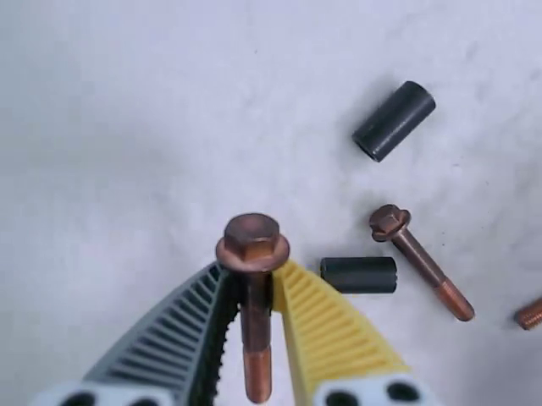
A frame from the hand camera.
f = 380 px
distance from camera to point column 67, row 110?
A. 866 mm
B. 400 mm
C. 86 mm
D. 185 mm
D
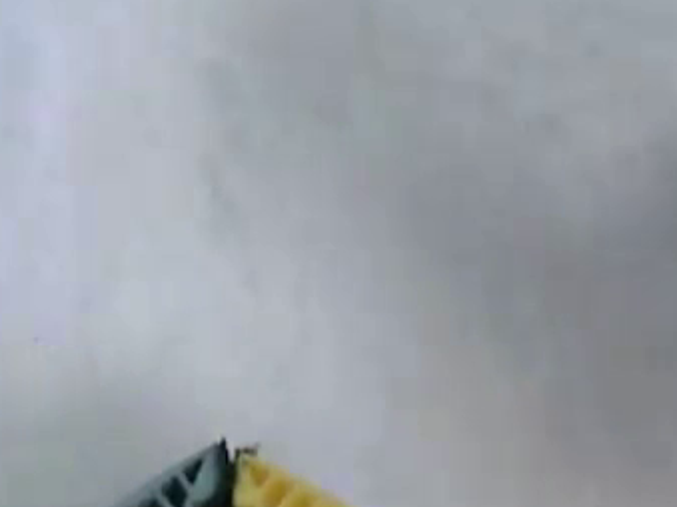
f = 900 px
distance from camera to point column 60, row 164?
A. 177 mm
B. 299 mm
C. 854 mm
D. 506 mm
A
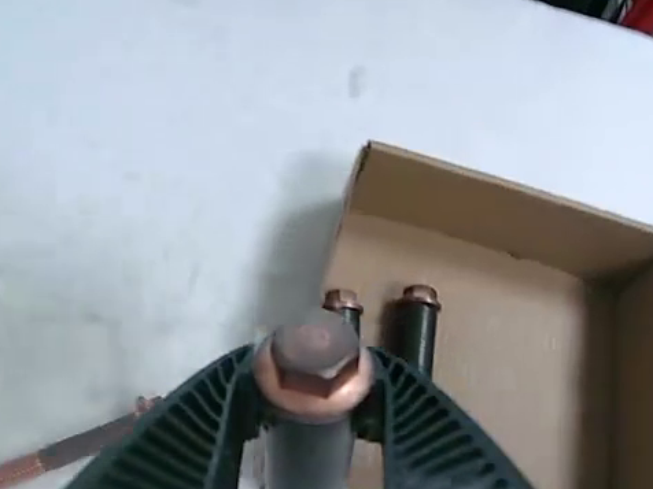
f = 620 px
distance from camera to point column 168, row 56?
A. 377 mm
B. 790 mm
A
